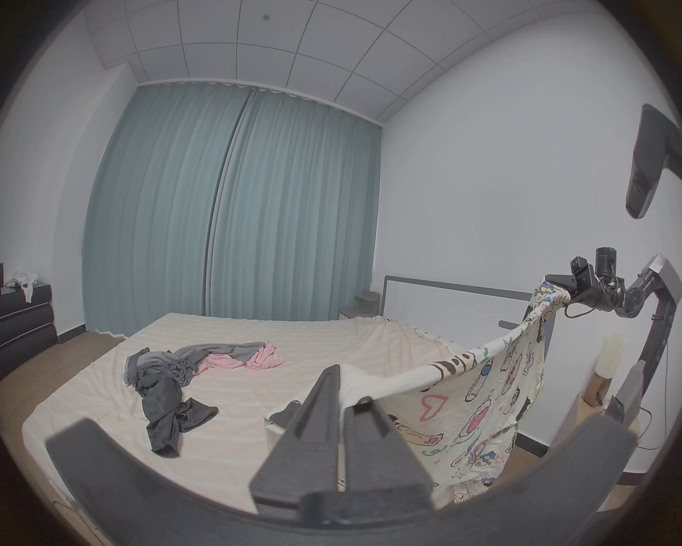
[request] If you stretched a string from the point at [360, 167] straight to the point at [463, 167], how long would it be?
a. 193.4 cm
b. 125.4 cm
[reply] b.
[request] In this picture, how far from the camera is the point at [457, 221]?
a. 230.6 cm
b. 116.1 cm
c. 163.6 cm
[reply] b.
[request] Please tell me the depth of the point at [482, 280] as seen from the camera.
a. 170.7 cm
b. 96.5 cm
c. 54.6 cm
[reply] b.
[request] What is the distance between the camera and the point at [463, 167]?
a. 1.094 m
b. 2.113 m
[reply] a.
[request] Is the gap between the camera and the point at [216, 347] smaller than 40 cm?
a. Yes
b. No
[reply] b.
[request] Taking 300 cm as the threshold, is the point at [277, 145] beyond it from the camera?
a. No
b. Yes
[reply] a.
